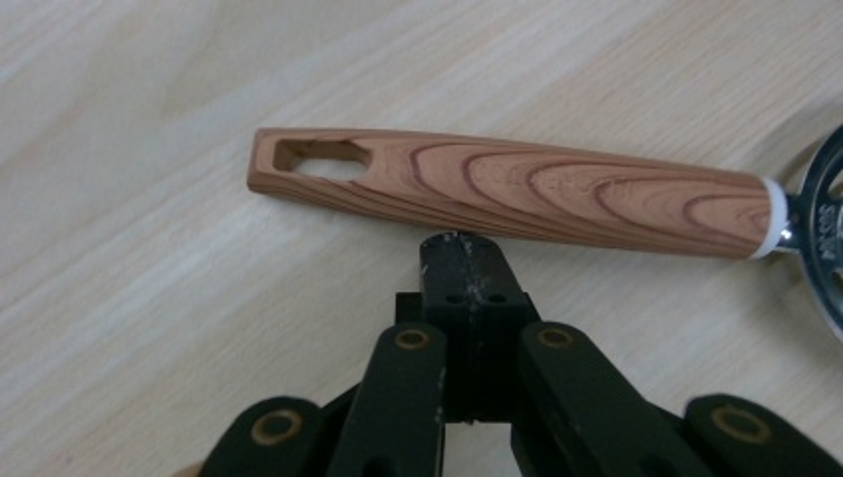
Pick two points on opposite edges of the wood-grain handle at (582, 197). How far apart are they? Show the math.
Physical span: about 14.1 cm
Edges: (251, 158), (784, 221)
Apparent span = sqrt((784 - 251)^2 + (221 - 158)^2) = 537 px
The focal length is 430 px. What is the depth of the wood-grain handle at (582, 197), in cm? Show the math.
Depth = focal length * physical span / apparent span = 430 * 14.1 / 537 = 11.3 cm
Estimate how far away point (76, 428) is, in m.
0.110
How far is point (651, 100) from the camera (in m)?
0.123
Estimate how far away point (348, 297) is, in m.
0.119
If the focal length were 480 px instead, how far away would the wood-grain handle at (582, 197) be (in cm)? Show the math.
Depth = focal length * physical span / apparent span = 480 * 14.1 / 537 = 12.6 cm
